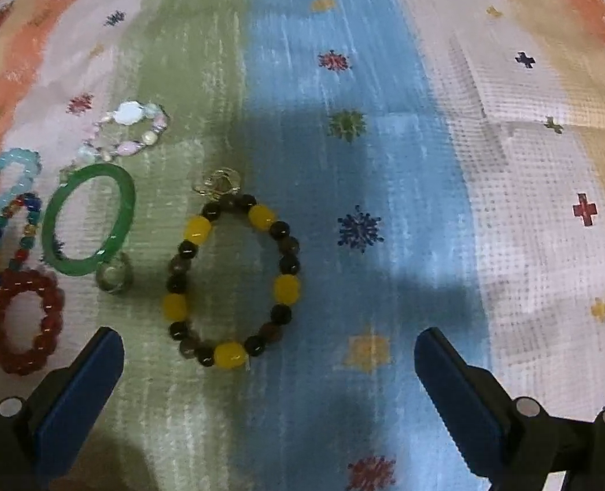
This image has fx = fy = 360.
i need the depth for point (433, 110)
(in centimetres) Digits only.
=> 18.9
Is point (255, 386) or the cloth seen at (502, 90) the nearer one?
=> point (255, 386)
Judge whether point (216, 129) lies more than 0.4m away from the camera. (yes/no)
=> no
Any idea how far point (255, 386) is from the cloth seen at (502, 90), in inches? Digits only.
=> 8.9
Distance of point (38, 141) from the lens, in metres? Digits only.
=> 0.215
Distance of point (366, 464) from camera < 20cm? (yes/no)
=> yes
